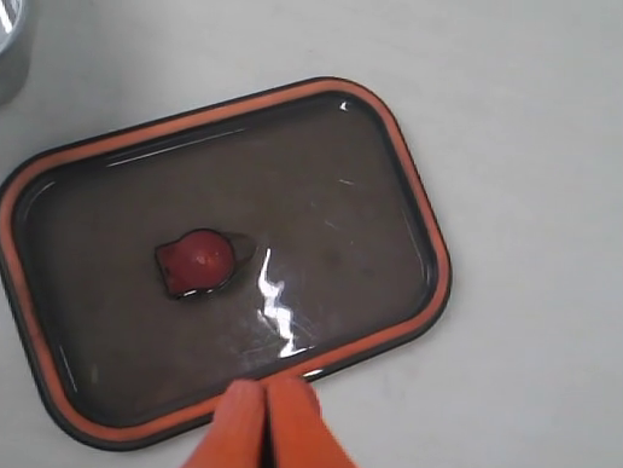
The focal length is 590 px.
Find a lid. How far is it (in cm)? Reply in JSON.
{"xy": [254, 236], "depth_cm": 31.9}
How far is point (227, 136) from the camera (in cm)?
32.4
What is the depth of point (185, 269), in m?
0.298
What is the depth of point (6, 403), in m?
0.288
